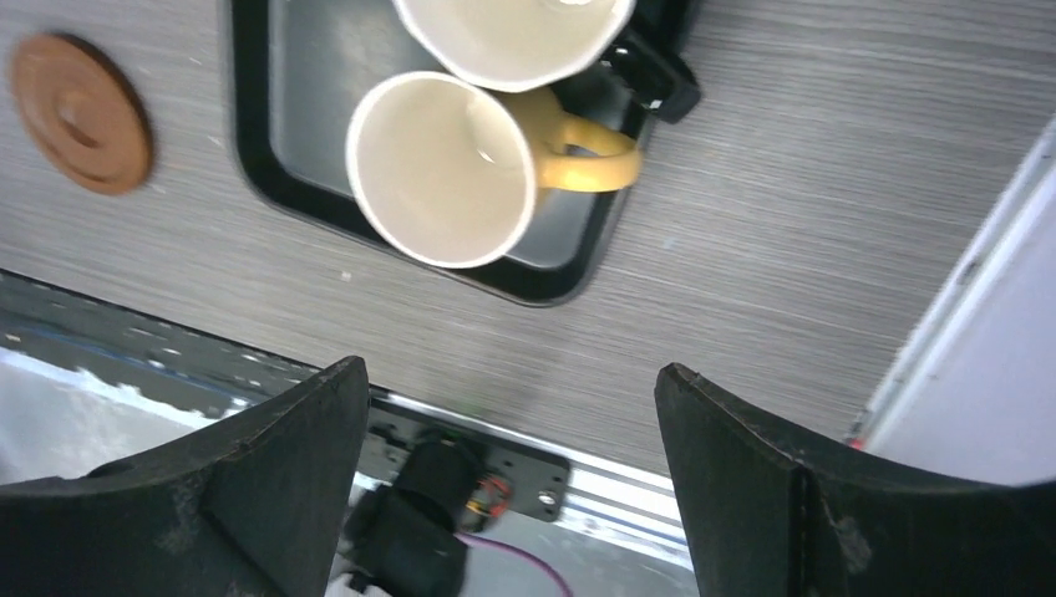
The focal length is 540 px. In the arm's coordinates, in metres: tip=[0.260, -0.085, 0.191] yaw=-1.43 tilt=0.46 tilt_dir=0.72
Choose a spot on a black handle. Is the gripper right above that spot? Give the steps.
Black handle: at (650, 69)
Spot straight below the gripper: (597, 191)
Offset right in the image: about 0.026 m
Offset up in the image: about 0.072 m
Image right, in the arm's axes = (cos(yaw), sin(yaw)) = (cos(-1.43), sin(-1.43)) = (0.140, -0.990)
Image up, in the arm's axes = (-sin(yaw), cos(yaw)) = (0.990, 0.140)
Move = offset right * image right + offset up * image up = 0.026 * (0.140, -0.990) + 0.072 * (0.990, 0.140) = (0.075, -0.016) m
Target = tip + move = (0.260, -0.085) + (0.075, -0.016) = (0.335, -0.101) m
Length of the move = sqrt(0.075^2 + (-0.016)^2) = 0.077 m
Lined up (within 0.02 m)? 0.077 >= 0.02, so no
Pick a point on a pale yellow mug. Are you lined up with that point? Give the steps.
Pale yellow mug: at (456, 149)
Spot straight below the gripper: (597, 191)
Offset right in the image: about -0.071 m
Offset up in the image: about 0.025 m
Image right, in the arm's axes = (cos(yaw), sin(yaw)) = (cos(-1.43), sin(-1.43)) = (0.140, -0.990)
Image up, in the arm's axes = (-sin(yaw), cos(yaw)) = (0.990, 0.140)
Move = offset right * image right + offset up * image up = -0.071 * (0.140, -0.990) + 0.025 * (0.990, 0.140) = (0.015, 0.074) m
Target = tip + move = (0.260, -0.085) + (0.015, 0.074) = (0.275, -0.011) m
Length of the move = sqrt(0.015^2 + 0.074^2) = 0.076 m
Lined up (within 0.02 m)? 0.076 >= 0.02, so no
